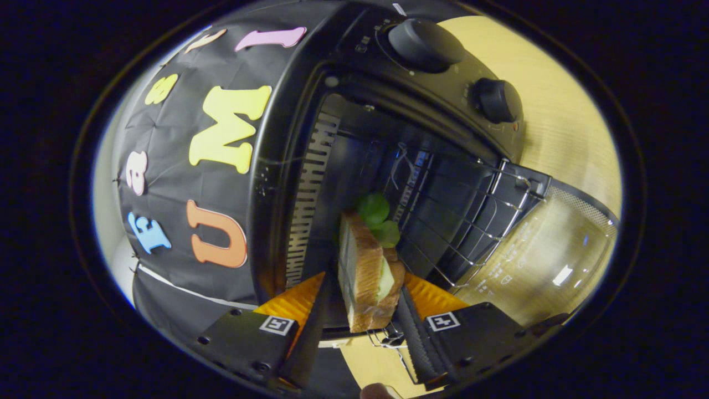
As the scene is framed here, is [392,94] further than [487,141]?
No

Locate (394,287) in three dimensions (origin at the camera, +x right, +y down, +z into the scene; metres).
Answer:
(0.023, 0.063, 0.101)

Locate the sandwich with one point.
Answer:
(365, 271)

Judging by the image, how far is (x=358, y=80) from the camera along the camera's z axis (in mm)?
55

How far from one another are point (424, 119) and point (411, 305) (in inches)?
4.50

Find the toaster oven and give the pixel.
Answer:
(310, 111)

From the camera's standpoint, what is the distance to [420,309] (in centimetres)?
7.6

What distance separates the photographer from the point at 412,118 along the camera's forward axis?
0.075 meters

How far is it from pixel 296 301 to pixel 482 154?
164mm

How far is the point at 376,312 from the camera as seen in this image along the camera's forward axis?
101mm

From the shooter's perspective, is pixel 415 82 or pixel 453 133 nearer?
pixel 415 82

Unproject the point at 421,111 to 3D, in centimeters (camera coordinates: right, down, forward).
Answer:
(2.9, -4.9, 7.0)

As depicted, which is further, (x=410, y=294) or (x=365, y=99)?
(x=410, y=294)

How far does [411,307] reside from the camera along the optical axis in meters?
0.080

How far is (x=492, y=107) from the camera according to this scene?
0.204ft

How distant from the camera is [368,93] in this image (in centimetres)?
6.1

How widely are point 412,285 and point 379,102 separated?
4.94 inches

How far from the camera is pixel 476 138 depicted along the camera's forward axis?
8.7 cm

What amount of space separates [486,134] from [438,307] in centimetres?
11.8

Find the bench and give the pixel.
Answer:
(559,111)
